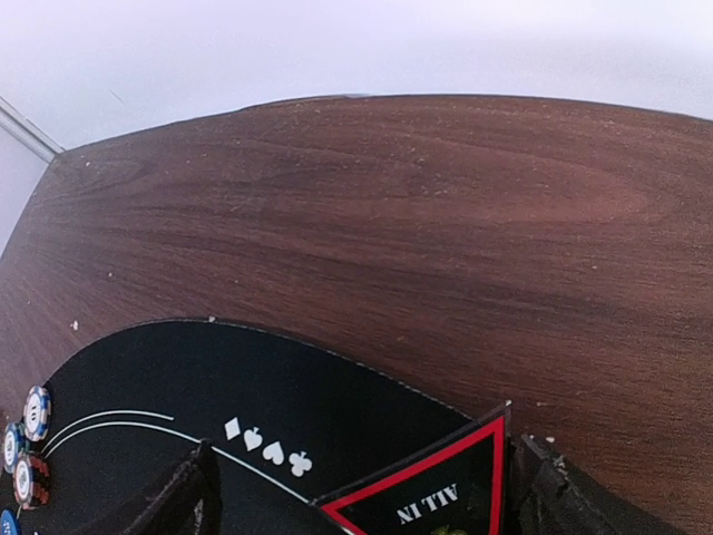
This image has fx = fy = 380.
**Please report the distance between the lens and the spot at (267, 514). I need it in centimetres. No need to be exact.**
Approx. 11 cm.

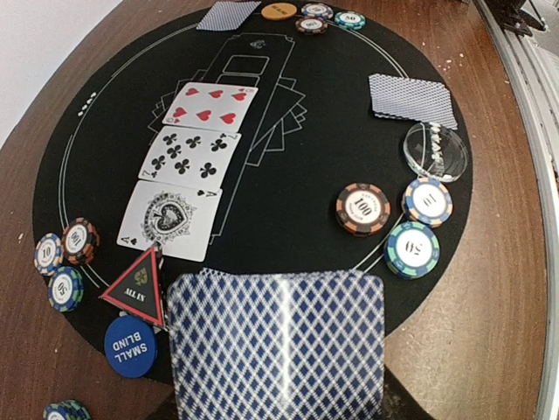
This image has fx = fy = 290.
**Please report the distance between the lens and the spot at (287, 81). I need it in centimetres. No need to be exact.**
Approx. 28 cm.

